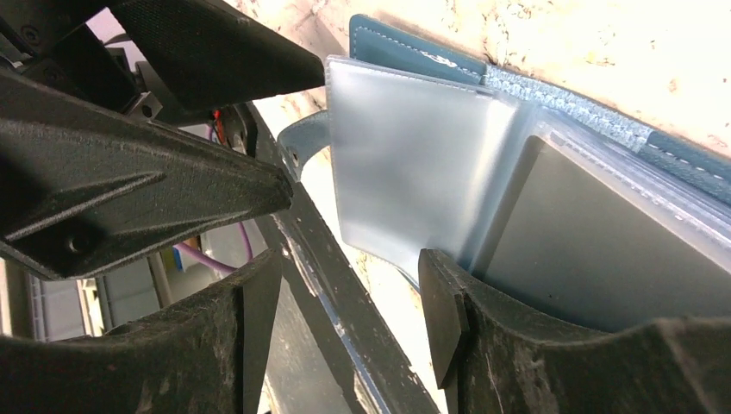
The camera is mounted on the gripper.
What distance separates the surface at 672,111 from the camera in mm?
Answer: approximately 76 millimeters
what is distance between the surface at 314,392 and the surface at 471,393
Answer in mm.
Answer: approximately 333 millimeters
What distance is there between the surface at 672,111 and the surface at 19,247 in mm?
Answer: approximately 170 millimeters
